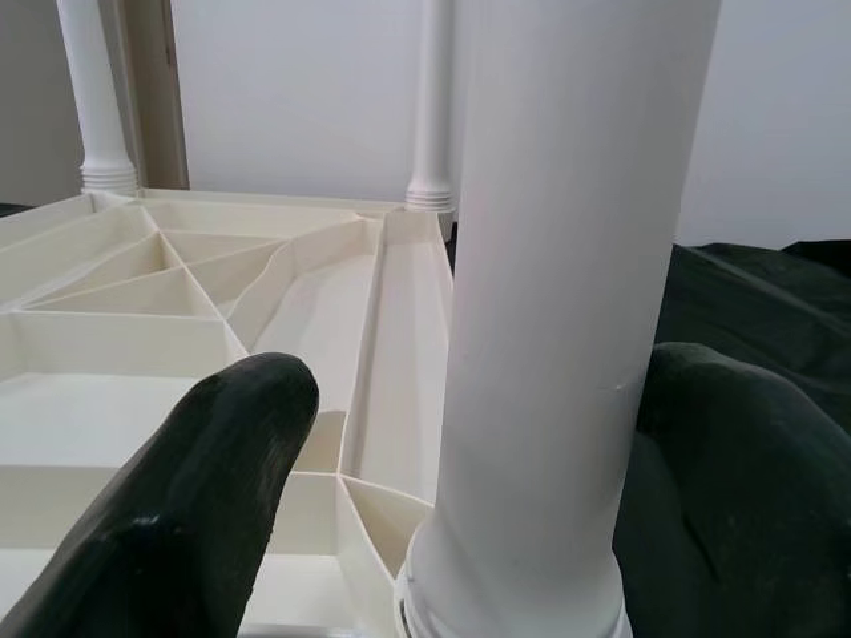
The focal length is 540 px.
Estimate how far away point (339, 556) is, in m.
0.16
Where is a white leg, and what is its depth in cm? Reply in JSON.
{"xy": [587, 89], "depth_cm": 6.7}
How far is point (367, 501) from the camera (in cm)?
15.2
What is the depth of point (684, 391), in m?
0.08
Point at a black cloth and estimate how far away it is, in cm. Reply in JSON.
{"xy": [751, 477], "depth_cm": 6.7}
